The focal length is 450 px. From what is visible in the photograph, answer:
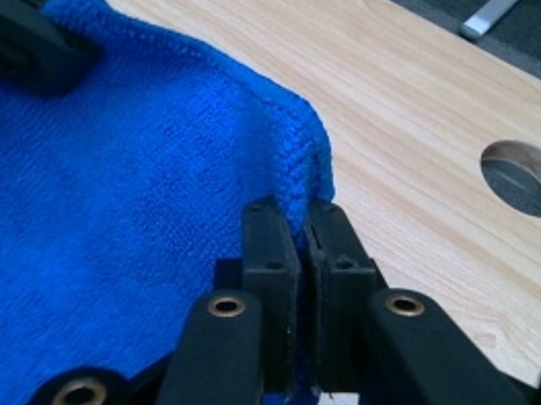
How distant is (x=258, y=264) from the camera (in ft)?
0.242

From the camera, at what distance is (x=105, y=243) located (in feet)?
0.436

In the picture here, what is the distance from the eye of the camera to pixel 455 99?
264 millimetres

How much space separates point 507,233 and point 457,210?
0.081 feet

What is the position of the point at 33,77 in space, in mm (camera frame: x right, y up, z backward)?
(-62, 33, -113)

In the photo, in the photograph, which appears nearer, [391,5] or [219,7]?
[219,7]

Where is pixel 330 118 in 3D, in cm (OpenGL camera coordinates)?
(3.2, 4.5, -24.0)

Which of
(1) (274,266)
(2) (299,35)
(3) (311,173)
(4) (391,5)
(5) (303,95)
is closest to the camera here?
(1) (274,266)

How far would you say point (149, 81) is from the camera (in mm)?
124

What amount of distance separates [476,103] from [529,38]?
1.519 metres

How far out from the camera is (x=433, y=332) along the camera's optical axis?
2.44 inches

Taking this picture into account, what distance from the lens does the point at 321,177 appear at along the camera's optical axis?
10.5cm

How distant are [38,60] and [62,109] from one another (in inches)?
0.82

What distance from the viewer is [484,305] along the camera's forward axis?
0.635 ft

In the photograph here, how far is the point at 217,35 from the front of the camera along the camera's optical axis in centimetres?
26.4

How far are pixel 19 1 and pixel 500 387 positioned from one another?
137 millimetres

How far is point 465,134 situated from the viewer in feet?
0.817

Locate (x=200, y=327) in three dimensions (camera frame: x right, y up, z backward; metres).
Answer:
(-0.010, -0.018, -0.062)

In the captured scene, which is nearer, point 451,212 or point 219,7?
point 451,212

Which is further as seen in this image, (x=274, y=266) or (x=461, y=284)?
(x=461, y=284)

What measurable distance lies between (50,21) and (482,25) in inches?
62.94

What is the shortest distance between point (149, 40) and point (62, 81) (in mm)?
27

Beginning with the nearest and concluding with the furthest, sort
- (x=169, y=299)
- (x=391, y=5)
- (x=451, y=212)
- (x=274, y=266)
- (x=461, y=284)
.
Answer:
(x=274, y=266) < (x=169, y=299) < (x=461, y=284) < (x=451, y=212) < (x=391, y=5)
